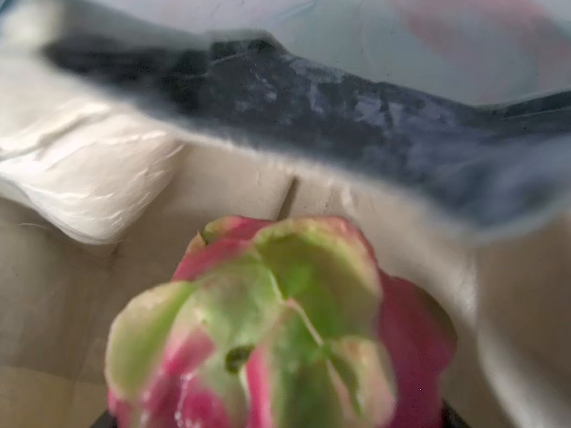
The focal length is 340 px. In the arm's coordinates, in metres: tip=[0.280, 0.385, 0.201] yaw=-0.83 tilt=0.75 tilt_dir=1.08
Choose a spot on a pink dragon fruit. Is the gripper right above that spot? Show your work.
Pink dragon fruit: at (249, 353)
Where the gripper would land: (267, 403)
Gap right in the picture: about 0.009 m, after correcting for the viewing angle (in raw pixels, the point is left of the landing spot)
Gap up in the picture: about 0.017 m
Picture right, in the arm's axes = (cos(yaw), sin(yaw)) = (cos(-0.83), sin(-0.83)) = (0.675, -0.738)
Picture up, in the arm's axes = (-sin(yaw), cos(yaw)) = (0.738, 0.675)
Move = gap right * picture right + gap up * picture up = 0.009 * (0.675, -0.738) + 0.017 * (0.738, 0.675) = (0.019, 0.005) m
New position = tip + move = (0.280, 0.385) + (0.019, 0.005) = (0.299, 0.390) m
Length of the move = sqrt(0.019^2 + 0.005^2) = 0.01965 m
Lined up (within 0.02 m)? 0.01965 < 0.02, so yes
